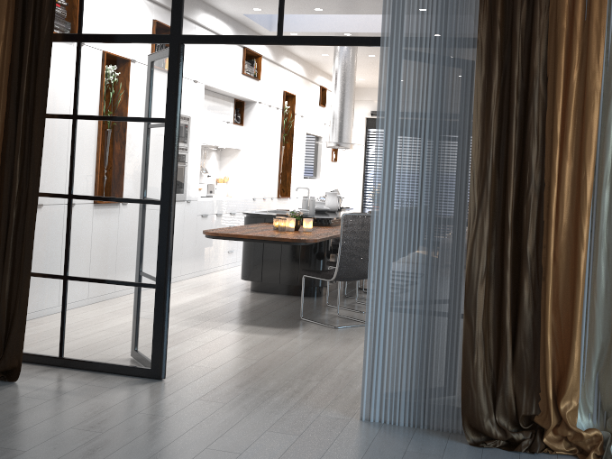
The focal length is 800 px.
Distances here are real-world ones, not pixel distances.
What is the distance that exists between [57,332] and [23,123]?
1.37 m

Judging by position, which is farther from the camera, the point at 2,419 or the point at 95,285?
the point at 95,285

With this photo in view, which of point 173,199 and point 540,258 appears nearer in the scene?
point 540,258

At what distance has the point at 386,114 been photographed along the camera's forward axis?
434cm

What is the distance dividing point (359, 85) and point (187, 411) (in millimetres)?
13207

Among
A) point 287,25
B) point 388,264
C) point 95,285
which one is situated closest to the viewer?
point 388,264

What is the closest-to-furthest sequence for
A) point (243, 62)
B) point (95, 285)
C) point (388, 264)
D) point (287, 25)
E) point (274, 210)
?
1. point (388, 264)
2. point (287, 25)
3. point (95, 285)
4. point (274, 210)
5. point (243, 62)

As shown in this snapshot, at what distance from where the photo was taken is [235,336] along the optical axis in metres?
6.50

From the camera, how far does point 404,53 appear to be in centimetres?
430

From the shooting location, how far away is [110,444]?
152 inches

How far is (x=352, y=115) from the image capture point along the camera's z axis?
11488mm

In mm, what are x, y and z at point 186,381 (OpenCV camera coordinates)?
(-743, 941, 5044)

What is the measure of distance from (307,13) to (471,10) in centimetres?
102

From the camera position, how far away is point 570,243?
4.06 m

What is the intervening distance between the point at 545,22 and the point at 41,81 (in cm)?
293

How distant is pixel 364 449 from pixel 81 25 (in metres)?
3.15

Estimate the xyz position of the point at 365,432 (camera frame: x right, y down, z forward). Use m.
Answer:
(0.31, 1.05, 4.24)

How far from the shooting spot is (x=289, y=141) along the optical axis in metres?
13.5

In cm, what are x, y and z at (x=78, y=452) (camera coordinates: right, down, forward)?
(-103, 101, 373)

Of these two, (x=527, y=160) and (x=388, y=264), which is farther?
(x=388, y=264)

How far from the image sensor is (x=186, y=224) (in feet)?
31.5

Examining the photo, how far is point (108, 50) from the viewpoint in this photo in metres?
5.06

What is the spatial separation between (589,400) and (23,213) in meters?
3.39
